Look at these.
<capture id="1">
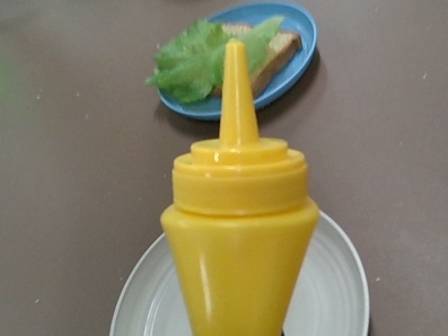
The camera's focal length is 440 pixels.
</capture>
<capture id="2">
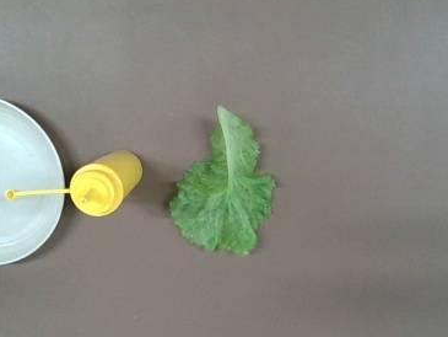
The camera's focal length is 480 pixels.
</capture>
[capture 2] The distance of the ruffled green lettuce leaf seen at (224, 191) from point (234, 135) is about 2.6 in.
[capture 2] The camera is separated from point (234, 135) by 20.8 in.
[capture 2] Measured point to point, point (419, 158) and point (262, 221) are 7.8 in apart.
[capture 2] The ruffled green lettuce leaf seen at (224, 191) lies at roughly 21.4 in from the camera.
